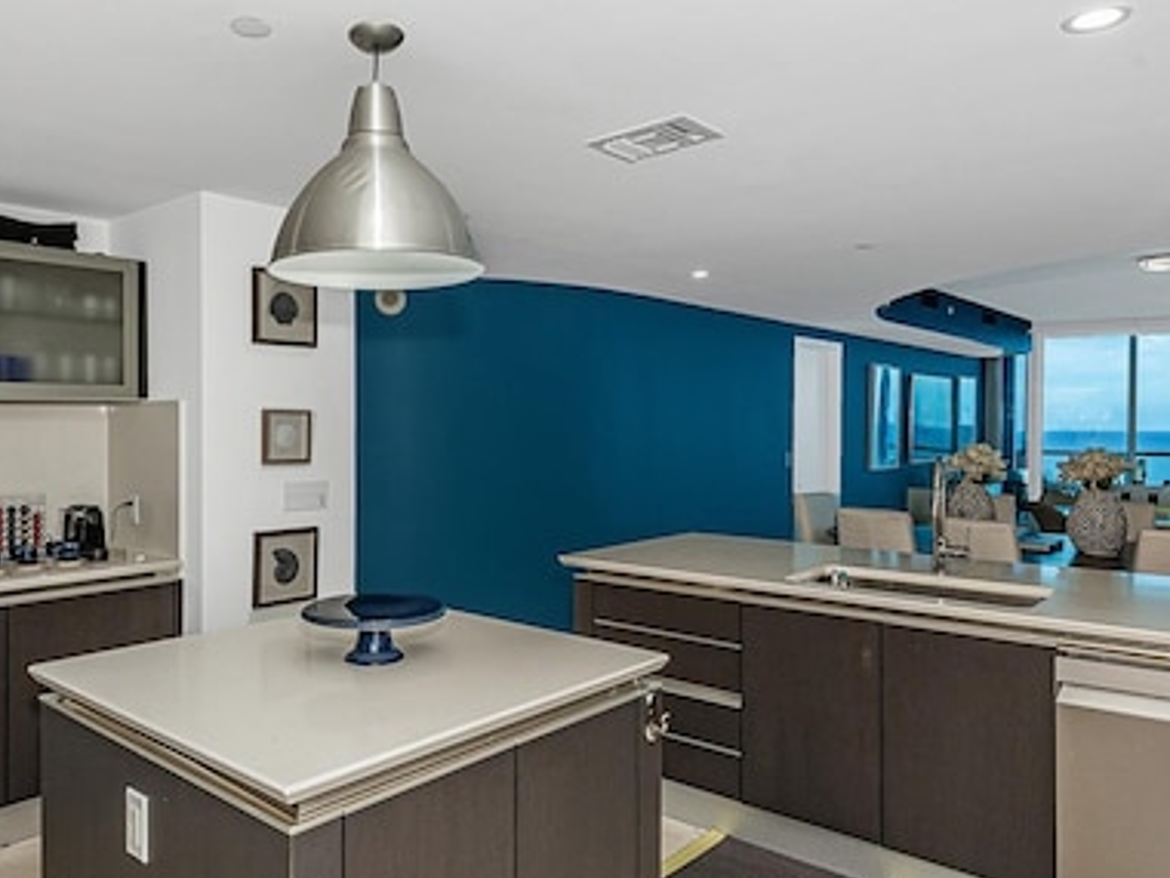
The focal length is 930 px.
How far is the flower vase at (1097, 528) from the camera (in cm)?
408.6
